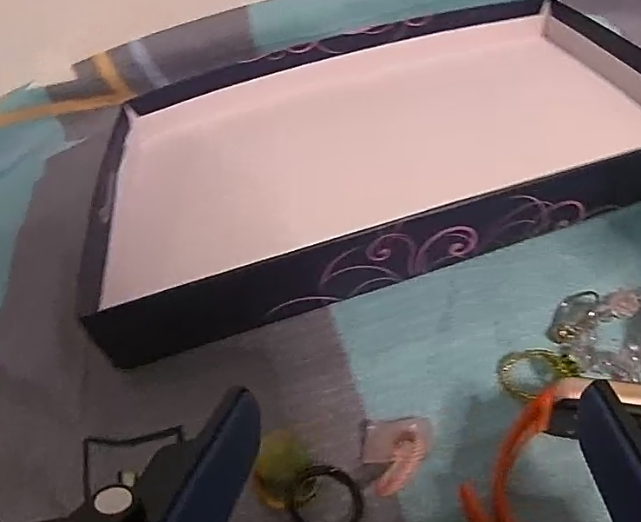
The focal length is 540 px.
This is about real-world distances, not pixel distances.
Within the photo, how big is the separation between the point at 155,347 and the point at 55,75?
28.8 centimetres

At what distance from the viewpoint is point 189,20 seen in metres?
0.37

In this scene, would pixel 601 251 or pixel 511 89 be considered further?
pixel 511 89

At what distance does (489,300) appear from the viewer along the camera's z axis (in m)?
0.19

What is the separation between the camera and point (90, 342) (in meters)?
0.21

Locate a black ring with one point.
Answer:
[325, 503]

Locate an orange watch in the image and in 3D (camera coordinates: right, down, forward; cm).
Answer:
(517,439), at (5.3, 5.0, 13.6)

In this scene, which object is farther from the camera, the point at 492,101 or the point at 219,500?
the point at 492,101

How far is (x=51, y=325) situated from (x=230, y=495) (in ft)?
0.56

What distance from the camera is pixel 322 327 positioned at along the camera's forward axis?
0.20 meters

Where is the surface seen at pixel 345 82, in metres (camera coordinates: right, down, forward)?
(0.014, -0.112, 0.324)

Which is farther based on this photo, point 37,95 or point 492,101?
point 37,95

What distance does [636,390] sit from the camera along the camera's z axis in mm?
123

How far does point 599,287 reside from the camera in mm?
178

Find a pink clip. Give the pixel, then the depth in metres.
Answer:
[396,452], 0.149 metres

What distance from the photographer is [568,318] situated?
17.2cm

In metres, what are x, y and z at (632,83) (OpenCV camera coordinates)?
(0.177, -0.104, 0.258)

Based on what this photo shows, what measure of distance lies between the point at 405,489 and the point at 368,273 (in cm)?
8.0

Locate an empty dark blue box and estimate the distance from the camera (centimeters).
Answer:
(413, 247), 19.0 centimeters

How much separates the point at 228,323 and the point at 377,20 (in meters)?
0.28

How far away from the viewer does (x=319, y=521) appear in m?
0.14
